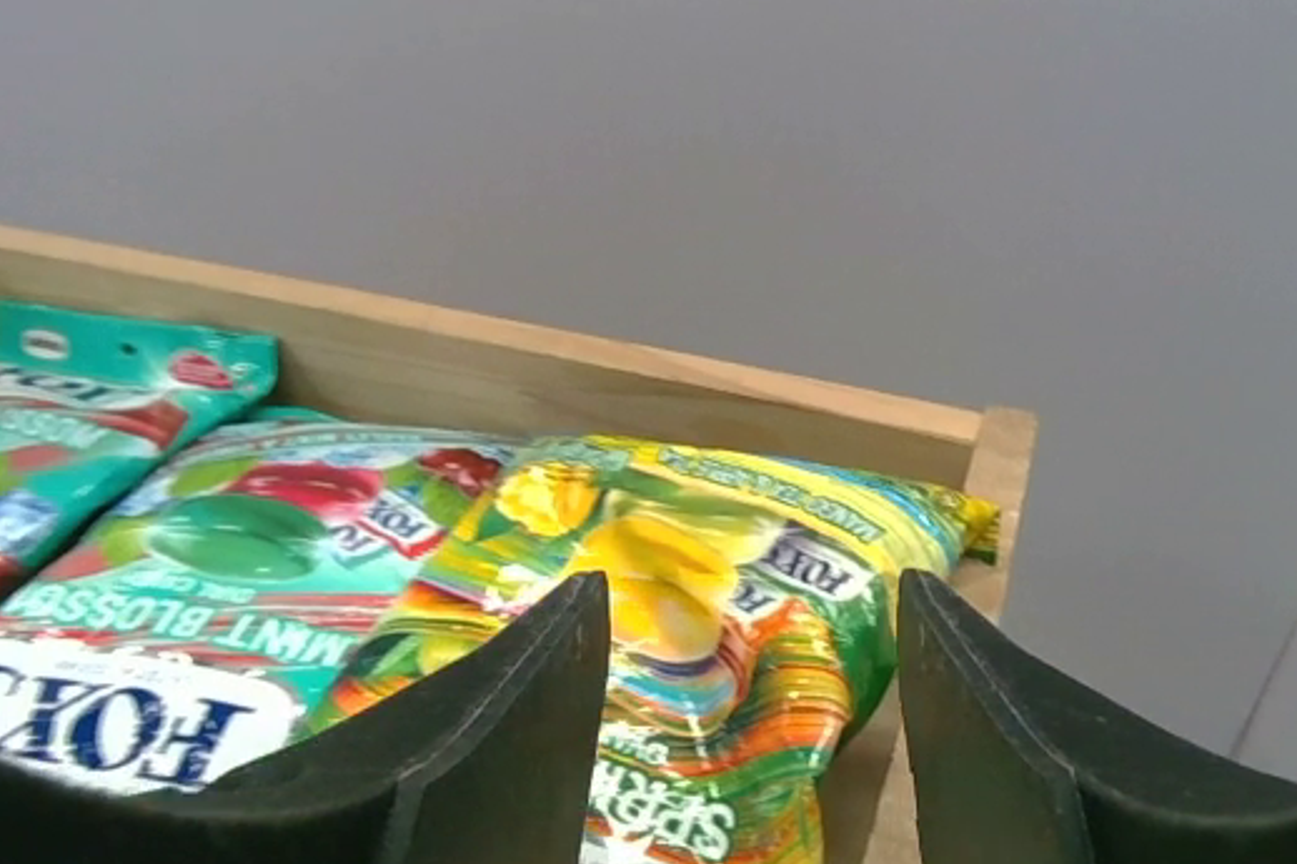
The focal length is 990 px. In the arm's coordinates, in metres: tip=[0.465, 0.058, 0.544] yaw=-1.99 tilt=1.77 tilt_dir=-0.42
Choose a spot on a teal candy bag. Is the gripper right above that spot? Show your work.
Teal candy bag: pixel (76, 404)
Spot straight below the gripper: (756, 823)
Offset right in the image ≈ -0.219 m
Offset up in the image ≈ 0.150 m
Image right, in the arm's axes = (cos(yaw), sin(yaw)) = (cos(-1.99), sin(-1.99)) = (-0.407, -0.913)
Image up, in the arm's axes = (-sin(yaw), cos(yaw)) = (0.913, -0.407)
Move = offset right · image right + offset up · image up = -0.219 · (-0.407, -0.913) + 0.150 · (0.913, -0.407) = (0.226, 0.139) m
New position = tip + move = (0.465, 0.058) + (0.226, 0.139) = (0.691, 0.197) m
Distance to move = √(0.226² + 0.139²) = 0.265 m
Lined up (within 0.02 m)? 0.265 ≥ 0.02, so no
